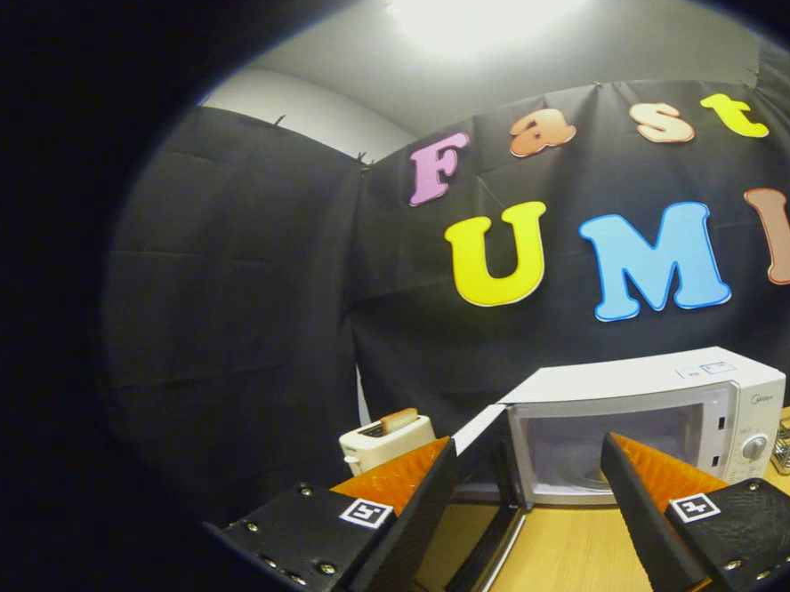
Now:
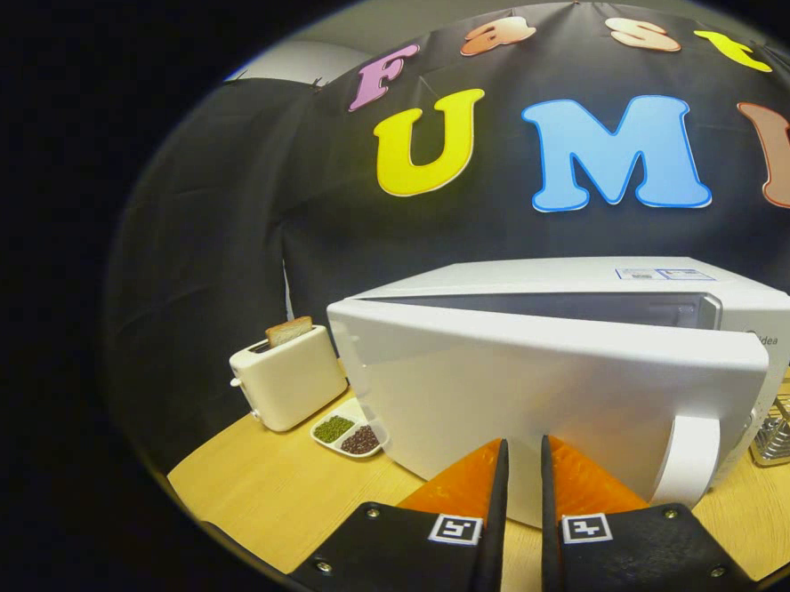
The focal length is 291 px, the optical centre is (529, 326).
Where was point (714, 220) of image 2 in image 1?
[733, 308]
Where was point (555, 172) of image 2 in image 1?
[612, 286]
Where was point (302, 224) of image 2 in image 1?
[376, 317]
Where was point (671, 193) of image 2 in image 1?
[700, 294]
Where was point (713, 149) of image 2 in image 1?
[728, 249]
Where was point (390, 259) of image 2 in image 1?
[473, 357]
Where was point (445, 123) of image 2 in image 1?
[515, 236]
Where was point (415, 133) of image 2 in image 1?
[487, 244]
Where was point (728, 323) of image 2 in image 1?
[744, 395]
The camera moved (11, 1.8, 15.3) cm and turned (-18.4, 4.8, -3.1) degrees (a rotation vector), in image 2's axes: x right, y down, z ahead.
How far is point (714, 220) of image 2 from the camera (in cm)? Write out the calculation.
In image 1: (733, 308)
Lens distortion: too large to triangulate
Depth ≈ 42.9 cm
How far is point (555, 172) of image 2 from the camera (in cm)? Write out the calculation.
In image 1: (612, 286)
Lens distortion: too large to triangulate
Depth ≈ 48.5 cm
